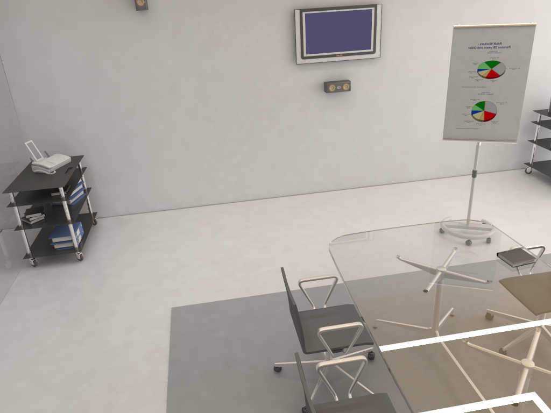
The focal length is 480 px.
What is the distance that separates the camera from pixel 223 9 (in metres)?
5.19

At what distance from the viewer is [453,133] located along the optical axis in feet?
15.2

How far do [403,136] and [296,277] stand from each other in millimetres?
2718

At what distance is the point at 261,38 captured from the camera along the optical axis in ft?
17.6

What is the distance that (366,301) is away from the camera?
2895mm

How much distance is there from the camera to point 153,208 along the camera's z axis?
5.98 m

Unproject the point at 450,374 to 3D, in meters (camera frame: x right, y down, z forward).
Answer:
(0.85, 0.82, 2.33)

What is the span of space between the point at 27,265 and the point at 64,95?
1883mm

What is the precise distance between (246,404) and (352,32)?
4168 mm

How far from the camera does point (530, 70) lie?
607 cm

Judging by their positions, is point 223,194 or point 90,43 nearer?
point 90,43

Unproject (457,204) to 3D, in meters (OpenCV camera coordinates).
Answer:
(2.18, -0.02, 5.72)

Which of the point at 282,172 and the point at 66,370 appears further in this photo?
the point at 282,172

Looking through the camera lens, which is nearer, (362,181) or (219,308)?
(219,308)

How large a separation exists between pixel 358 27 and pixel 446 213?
236 centimetres

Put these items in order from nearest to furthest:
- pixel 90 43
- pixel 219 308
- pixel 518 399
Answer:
1. pixel 518 399
2. pixel 219 308
3. pixel 90 43

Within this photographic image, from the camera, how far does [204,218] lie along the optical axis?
574 cm

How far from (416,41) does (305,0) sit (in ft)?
4.70

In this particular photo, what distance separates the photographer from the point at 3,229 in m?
4.58

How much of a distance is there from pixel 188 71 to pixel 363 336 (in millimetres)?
3666

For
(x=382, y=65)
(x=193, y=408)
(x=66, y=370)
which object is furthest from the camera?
(x=382, y=65)

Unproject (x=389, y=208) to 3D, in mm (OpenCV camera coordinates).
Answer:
(1372, 23, 5725)

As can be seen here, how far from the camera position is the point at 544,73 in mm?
6126
